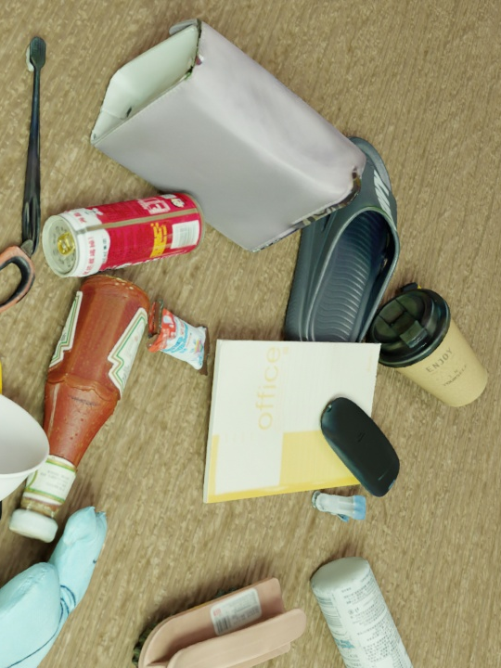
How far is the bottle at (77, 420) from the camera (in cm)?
64.9
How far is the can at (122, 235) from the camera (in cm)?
70.3
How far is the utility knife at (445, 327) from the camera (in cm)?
97.6
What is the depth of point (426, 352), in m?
0.857
